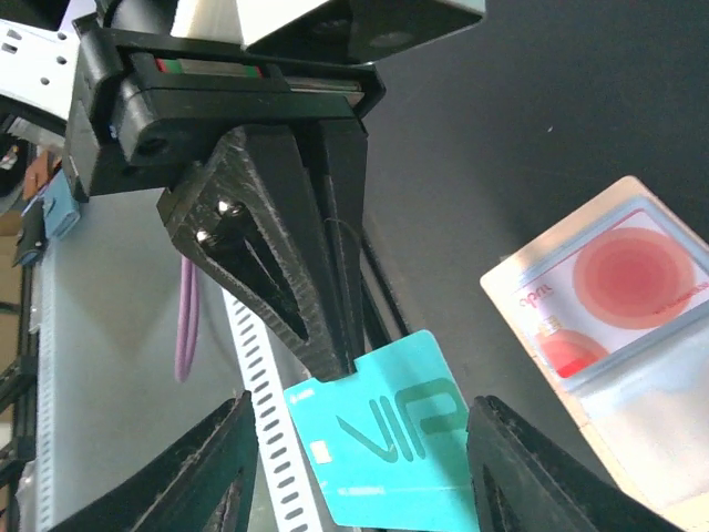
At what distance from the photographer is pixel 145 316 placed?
0.495 meters

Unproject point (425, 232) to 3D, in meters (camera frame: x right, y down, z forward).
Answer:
(0.055, -0.025, 0.315)

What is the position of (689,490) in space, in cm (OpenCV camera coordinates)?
(15.5, 10.2, 19.6)

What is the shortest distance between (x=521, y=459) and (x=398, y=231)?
0.271 m

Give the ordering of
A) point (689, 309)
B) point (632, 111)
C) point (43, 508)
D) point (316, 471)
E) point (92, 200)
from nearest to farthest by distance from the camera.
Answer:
1. point (316, 471)
2. point (689, 309)
3. point (632, 111)
4. point (43, 508)
5. point (92, 200)

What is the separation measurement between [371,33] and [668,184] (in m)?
0.216

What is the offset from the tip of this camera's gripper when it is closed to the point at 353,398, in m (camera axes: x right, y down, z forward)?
(-0.002, 0.008, 0.042)

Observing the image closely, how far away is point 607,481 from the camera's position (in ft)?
0.712

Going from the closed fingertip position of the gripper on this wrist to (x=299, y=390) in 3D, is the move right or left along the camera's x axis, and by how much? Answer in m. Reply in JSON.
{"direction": "left", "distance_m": 0.021}

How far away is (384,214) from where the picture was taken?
0.341 m

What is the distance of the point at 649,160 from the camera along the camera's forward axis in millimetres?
244

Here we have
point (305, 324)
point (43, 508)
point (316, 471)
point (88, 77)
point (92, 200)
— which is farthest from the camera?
point (92, 200)

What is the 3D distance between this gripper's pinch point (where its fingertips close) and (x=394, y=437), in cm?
3.7

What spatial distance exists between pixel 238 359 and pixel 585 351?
0.914 ft

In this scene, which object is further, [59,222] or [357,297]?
[59,222]

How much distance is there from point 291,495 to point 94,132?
0.291m

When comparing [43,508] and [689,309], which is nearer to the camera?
[689,309]

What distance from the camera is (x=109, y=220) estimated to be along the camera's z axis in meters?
0.612

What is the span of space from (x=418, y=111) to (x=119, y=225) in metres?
0.448

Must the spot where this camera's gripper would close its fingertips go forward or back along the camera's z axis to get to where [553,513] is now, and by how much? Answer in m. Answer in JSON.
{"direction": "back", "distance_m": 0.041}

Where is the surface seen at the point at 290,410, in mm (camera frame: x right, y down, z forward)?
(-23, 55, 165)

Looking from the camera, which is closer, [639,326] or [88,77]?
[88,77]

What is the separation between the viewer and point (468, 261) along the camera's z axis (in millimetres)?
291

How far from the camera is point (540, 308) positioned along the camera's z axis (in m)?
0.251

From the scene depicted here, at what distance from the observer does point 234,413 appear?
0.263 ft

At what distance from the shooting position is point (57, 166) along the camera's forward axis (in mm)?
759

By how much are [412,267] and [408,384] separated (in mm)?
198
